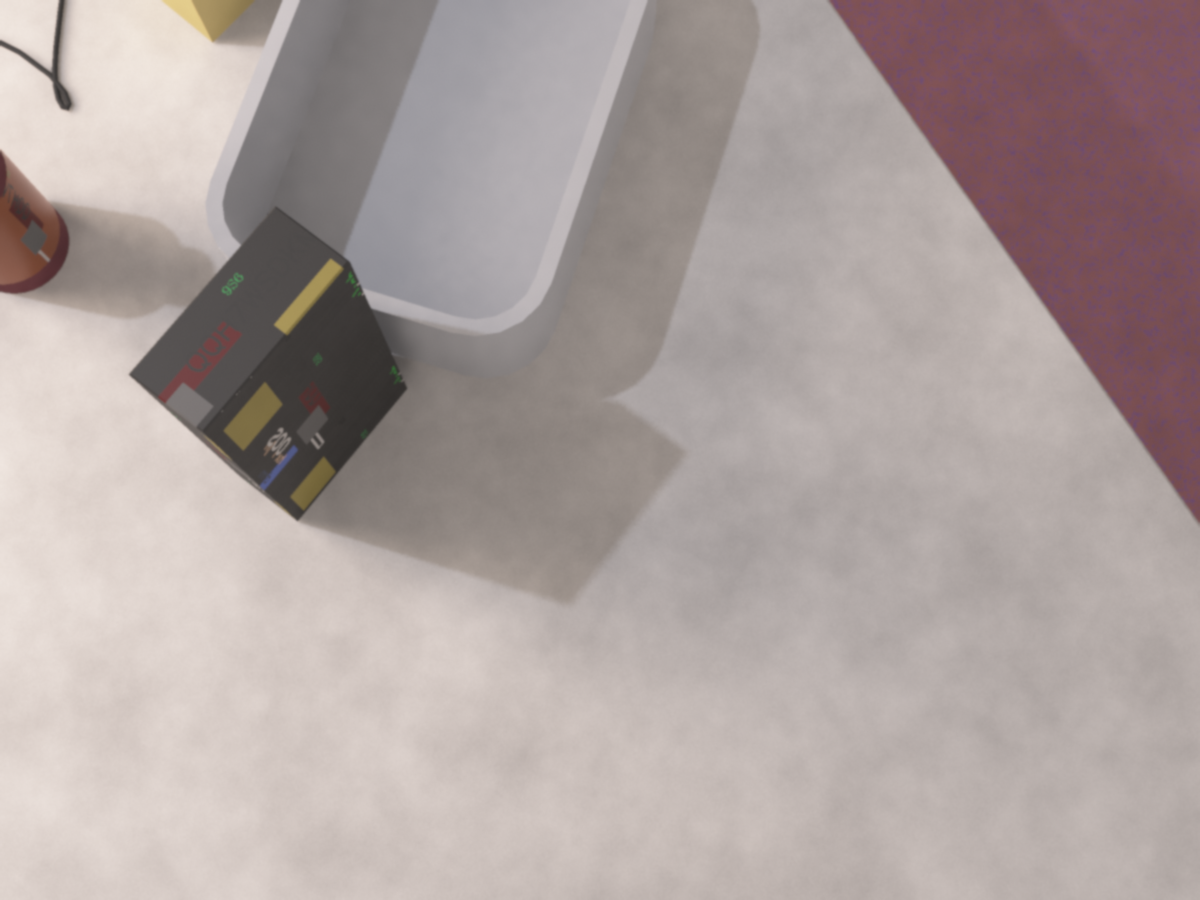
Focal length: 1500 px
Question: Would you say pixel (556, 257) or the box at (277, 364) is farther from the camera?
a: the box at (277, 364) b: pixel (556, 257)
Answer: b

Question: Pixel (576, 101) — depth?
a: 0.794 meters b: 0.116 meters c: 0.418 meters d: 0.220 meters
Answer: a

Question: For this image, determine the depth of pixel (834, 480).
a: 0.190 meters b: 0.750 meters c: 0.378 meters d: 1.490 meters
Answer: b

Question: Quick check: how far is pixel (423, 361) from the box at (277, 364)?
a: 0.181 meters b: 0.095 meters c: 0.026 meters d: 0.050 meters
Answer: a

Question: What's the as-the-crow-flies distance from pixel (576, 101) to pixel (281, 41)?
a: 0.158 meters b: 0.307 meters
Answer: a

